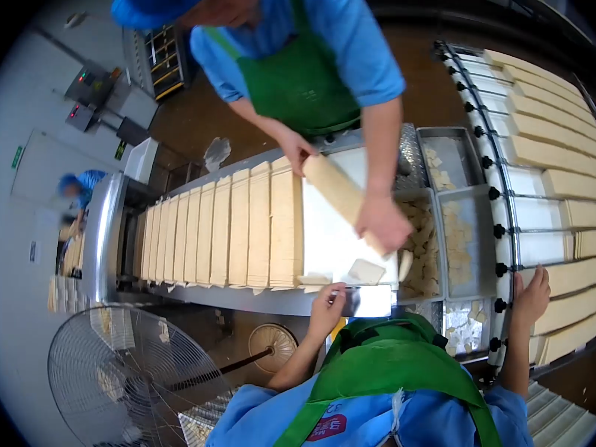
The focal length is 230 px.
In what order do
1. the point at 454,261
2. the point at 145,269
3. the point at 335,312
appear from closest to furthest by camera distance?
the point at 335,312 < the point at 145,269 < the point at 454,261

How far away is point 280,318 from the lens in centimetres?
161.8

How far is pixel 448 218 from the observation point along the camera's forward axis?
49.20 inches

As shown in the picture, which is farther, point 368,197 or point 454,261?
point 454,261

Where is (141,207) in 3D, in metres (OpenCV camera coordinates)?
(-1.042, -0.115, 1.259)

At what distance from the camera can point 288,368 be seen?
38.8 cm

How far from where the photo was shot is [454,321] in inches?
44.00

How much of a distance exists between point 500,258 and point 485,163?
0.246m

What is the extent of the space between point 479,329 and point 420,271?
677 millimetres

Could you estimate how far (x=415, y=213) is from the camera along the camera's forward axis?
1.190 metres

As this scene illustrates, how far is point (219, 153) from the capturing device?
91.64 inches

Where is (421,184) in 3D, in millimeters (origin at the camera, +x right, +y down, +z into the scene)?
(805, -266, 1324)

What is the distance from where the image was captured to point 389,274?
526mm

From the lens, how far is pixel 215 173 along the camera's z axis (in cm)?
94.0

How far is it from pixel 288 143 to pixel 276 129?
0.177ft

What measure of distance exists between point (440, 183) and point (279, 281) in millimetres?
1297

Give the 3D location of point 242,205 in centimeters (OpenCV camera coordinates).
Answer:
(-18.0, -6.0, 73.5)

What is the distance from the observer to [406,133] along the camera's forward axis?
142.3cm

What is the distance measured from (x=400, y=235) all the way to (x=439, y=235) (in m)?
0.913

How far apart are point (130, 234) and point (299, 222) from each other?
118.1 centimetres

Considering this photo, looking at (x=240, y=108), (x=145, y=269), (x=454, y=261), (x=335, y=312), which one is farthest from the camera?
(x=454, y=261)

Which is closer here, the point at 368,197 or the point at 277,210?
the point at 368,197
